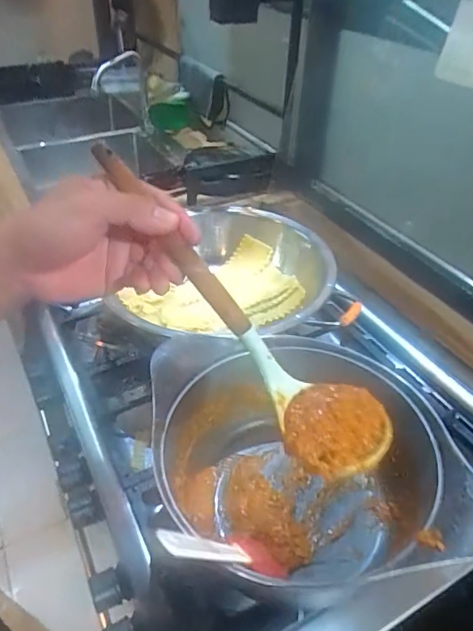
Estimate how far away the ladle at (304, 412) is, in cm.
36.4
